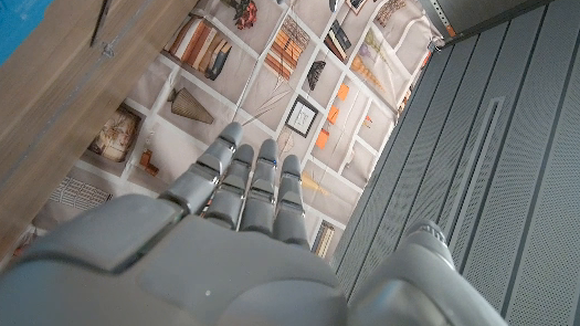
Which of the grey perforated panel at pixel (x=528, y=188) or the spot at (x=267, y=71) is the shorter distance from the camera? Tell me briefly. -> The nearer one is the spot at (x=267, y=71).
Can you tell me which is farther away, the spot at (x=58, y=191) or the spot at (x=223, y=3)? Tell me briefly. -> The spot at (x=223, y=3) is further away.
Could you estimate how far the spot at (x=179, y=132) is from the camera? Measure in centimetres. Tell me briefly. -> Close to 73.3 cm.
